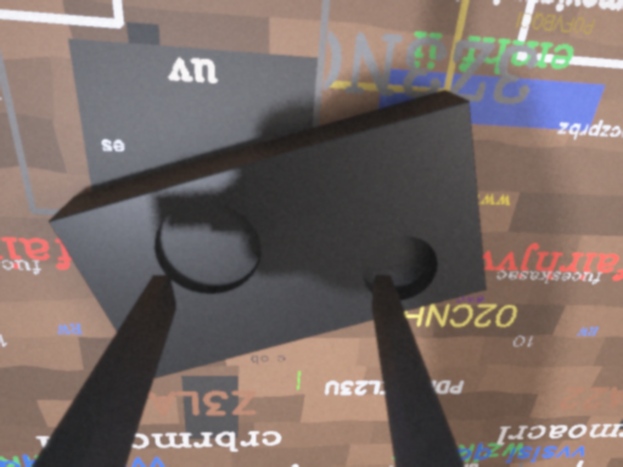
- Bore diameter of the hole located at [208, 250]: 3.6 cm
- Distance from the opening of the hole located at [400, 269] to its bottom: 0.9 cm
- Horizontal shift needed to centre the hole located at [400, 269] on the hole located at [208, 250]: 7.0 cm
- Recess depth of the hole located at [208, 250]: 0.5 cm
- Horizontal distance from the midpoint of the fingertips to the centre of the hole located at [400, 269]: 5.0 cm
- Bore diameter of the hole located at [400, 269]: 2.8 cm
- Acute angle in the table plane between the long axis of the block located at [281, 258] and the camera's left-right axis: 15 deg
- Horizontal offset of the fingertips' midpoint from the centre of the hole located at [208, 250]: 2.3 cm
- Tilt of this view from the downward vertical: 27 deg
